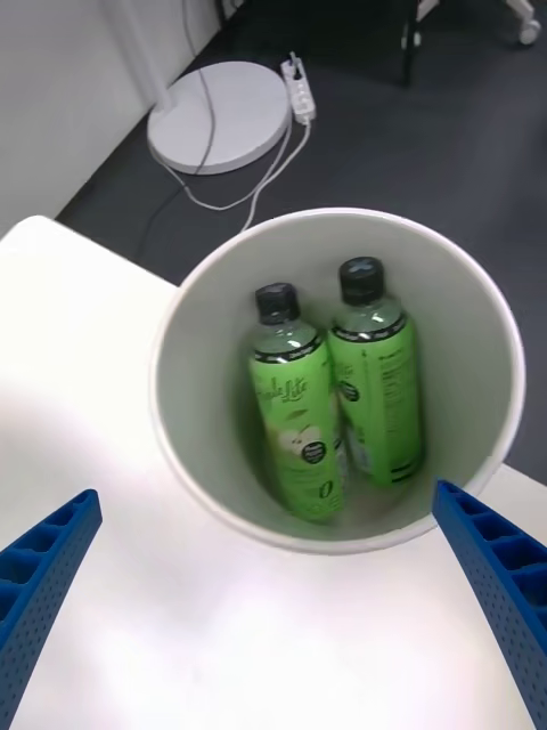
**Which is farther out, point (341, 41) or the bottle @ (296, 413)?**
Point (341, 41) is the more distant one.

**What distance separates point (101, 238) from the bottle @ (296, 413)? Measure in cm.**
Roughly 148 centimetres.

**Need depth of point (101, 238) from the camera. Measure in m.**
1.59 metres or so.

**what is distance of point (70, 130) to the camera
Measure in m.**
1.56 metres from the camera.

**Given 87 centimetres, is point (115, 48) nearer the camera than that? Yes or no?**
no

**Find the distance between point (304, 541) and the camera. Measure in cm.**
It's about 22 centimetres away.

